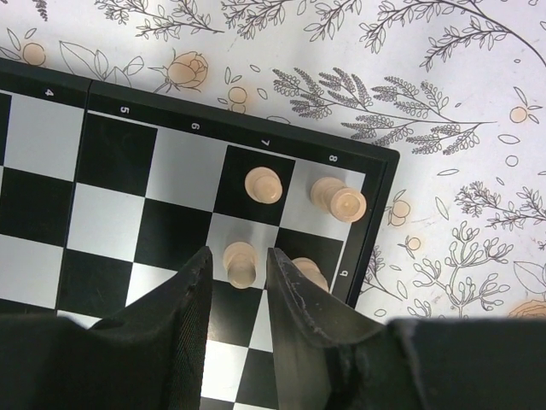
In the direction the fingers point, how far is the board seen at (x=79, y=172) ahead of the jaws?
3.7 cm
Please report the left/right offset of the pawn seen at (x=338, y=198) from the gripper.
3.7 cm to the right
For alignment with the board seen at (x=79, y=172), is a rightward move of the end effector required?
No
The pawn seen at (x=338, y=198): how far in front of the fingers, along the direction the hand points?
1.1 cm
